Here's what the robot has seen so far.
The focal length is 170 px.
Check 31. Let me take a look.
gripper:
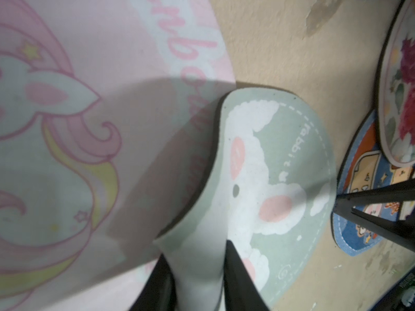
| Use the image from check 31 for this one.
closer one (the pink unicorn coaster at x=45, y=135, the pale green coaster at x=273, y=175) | The pink unicorn coaster. |
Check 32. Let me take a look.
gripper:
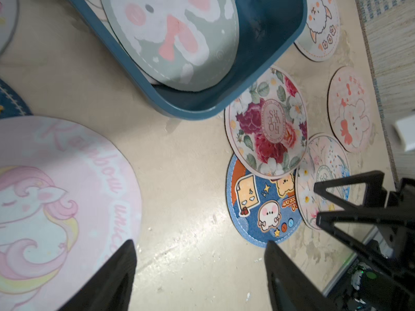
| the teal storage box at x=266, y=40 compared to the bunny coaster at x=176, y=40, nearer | The bunny coaster. |
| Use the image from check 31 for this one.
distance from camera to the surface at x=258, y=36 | 90 millimetres. |
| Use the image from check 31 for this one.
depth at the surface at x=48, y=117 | 64 millimetres. |
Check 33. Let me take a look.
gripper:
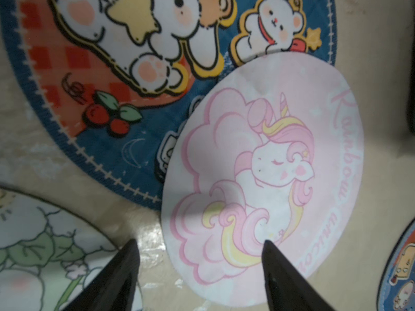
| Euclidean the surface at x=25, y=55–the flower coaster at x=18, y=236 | 76 millimetres. |
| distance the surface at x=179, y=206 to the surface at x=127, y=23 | 91 millimetres. |
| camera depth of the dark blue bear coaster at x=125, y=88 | 83 millimetres. |
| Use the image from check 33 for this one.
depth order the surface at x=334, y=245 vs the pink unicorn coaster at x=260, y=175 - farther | The surface at x=334, y=245. |
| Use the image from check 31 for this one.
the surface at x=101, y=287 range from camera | 91 millimetres. |
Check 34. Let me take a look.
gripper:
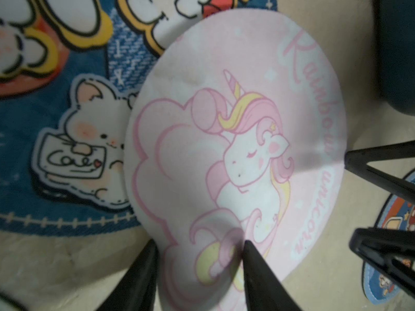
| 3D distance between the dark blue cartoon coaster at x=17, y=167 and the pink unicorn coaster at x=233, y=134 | 91 millimetres. |
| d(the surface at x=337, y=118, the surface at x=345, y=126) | 13 millimetres. |
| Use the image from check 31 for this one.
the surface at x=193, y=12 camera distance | 74 millimetres. |
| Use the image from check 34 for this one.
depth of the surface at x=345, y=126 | 137 millimetres. |
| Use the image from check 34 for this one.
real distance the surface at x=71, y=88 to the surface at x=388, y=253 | 161 millimetres. |
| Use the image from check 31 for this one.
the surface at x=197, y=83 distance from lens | 83 millimetres. |
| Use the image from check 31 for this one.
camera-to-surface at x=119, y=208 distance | 84 millimetres. |
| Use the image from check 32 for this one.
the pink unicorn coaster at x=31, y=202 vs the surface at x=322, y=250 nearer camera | The pink unicorn coaster at x=31, y=202. |
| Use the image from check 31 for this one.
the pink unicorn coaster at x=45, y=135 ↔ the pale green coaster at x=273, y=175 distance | 118 millimetres. |
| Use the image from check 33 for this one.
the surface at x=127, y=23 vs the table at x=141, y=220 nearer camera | The surface at x=127, y=23. |
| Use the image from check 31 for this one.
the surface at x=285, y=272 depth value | 151 millimetres. |
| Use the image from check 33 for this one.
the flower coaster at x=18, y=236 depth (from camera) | 82 millimetres. |
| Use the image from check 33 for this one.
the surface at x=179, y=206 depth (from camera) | 104 millimetres. |
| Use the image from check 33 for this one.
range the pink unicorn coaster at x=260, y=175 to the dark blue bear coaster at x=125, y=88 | 94 millimetres. |
